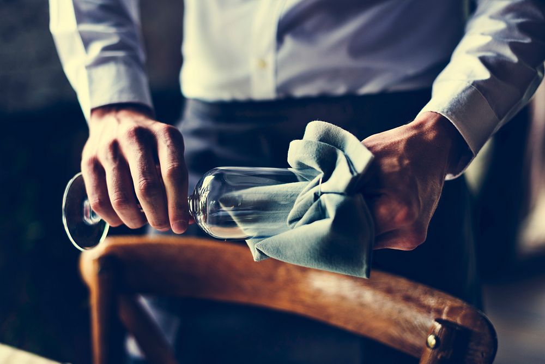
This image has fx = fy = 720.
Query: How long is the wine glass? Give it in meters. Roughly is fine.
Result: 0.21
Query: I'd like the distance from the camera to the pale green napkin. Give it in meters. Roughly is fine.
Result: 0.54
Query: For this image, determine the depth of the wine glass. Give it in meters. Roughly is fine.
Result: 0.60
